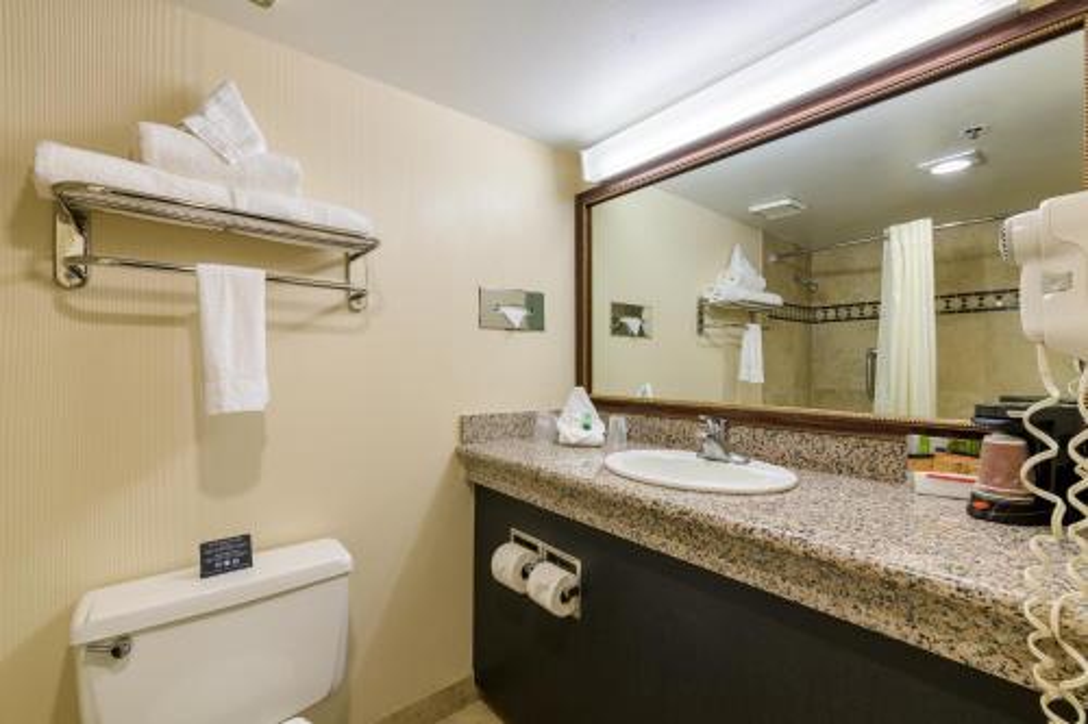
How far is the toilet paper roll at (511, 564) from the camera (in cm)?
132.4
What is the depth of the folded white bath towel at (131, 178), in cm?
89.8
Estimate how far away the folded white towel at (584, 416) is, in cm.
159.8
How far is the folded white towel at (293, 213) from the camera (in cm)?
110.1
